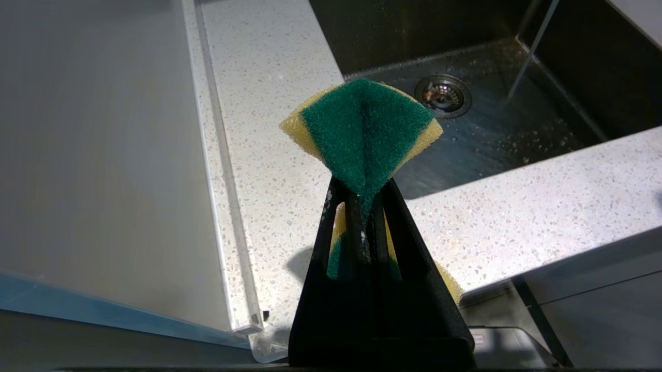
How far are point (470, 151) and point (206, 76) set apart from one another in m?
0.479

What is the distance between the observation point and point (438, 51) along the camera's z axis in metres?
0.731

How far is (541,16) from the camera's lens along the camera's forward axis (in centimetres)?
68.2

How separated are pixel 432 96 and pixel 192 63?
1.589 ft

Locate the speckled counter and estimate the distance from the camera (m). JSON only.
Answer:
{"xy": [269, 103], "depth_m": 0.403}

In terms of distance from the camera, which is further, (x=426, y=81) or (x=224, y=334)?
(x=426, y=81)

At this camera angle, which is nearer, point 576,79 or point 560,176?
point 560,176

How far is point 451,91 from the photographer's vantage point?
0.697 m

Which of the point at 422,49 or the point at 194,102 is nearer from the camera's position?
the point at 194,102

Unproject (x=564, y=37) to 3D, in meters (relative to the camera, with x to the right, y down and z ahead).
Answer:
(0.440, -0.290, 0.629)

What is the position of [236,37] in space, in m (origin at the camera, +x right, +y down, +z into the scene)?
(-0.129, -0.209, 0.458)

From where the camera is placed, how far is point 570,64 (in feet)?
2.082

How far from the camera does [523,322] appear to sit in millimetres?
991

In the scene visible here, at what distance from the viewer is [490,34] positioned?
723 mm

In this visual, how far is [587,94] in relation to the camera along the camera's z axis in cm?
61.9

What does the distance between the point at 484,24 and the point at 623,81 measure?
11.01 inches

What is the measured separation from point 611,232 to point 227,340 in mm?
362

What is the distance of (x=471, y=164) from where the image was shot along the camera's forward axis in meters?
0.618
